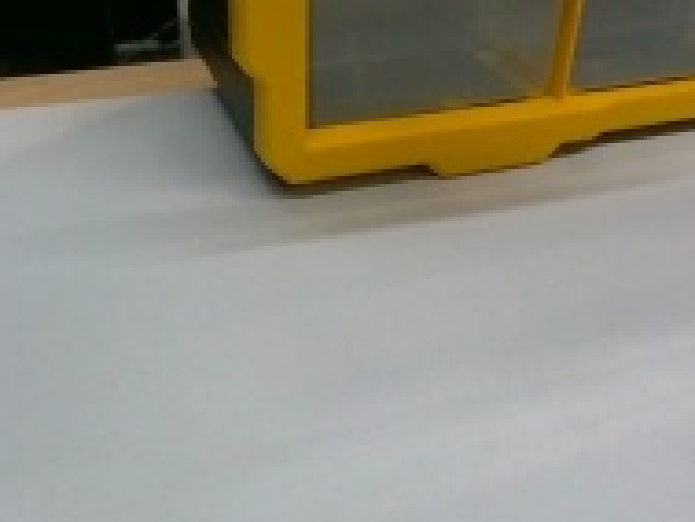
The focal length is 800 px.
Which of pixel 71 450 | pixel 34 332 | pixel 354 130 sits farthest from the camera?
pixel 354 130

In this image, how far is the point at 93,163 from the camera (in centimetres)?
34.6

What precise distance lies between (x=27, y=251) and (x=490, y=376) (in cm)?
17.1

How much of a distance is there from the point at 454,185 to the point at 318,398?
5.47 inches

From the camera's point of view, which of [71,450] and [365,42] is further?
[365,42]

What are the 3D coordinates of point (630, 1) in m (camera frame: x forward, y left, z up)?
(0.343, -0.120, 0.111)

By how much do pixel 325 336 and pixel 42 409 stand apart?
88mm

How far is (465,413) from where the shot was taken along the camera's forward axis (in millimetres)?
231

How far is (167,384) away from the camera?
23.6cm

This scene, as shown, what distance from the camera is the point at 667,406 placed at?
0.779ft

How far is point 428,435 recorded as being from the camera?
0.223 metres

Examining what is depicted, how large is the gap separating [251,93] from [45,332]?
0.118 meters

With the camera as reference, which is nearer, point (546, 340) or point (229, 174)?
point (546, 340)

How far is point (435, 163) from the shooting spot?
0.337 metres

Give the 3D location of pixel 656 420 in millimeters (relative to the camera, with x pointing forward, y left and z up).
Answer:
(232, -86, -45)

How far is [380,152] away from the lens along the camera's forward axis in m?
0.324

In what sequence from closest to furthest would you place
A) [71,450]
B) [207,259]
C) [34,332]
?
[71,450] → [34,332] → [207,259]

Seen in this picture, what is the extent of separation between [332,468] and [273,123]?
0.141 m

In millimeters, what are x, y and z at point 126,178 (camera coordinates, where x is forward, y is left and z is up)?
(335, 95, 35)

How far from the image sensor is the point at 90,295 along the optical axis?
0.268 metres

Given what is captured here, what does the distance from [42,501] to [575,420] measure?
0.475 ft

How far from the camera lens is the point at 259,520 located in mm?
198

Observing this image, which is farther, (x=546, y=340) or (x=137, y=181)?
(x=137, y=181)
